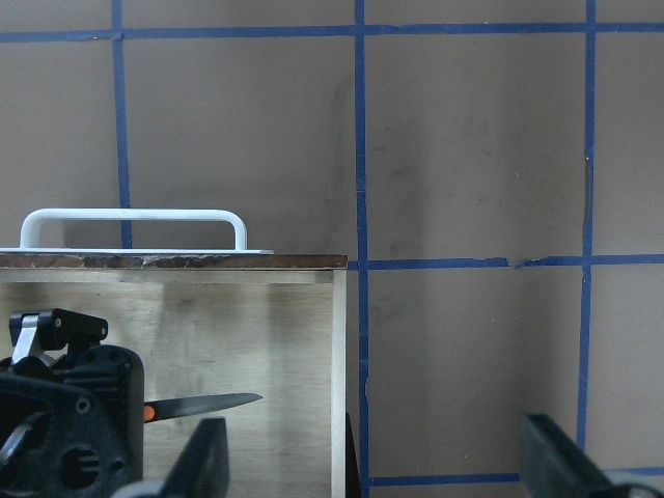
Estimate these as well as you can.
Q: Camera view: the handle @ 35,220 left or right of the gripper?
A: Left
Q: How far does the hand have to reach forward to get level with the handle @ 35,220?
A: About 20.6 centimeters
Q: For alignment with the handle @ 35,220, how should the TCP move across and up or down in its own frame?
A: 23.6 centimeters left / 6.1 centimeters up
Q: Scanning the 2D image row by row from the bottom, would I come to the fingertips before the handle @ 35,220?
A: Yes
